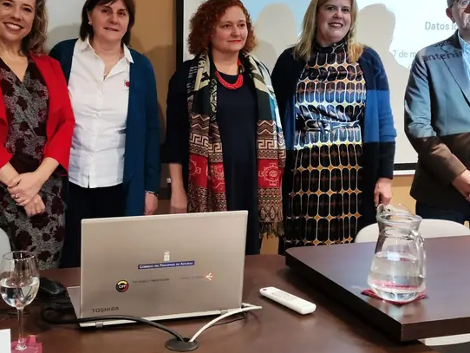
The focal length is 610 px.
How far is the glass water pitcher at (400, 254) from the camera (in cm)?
133.6
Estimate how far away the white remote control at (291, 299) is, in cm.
140.3
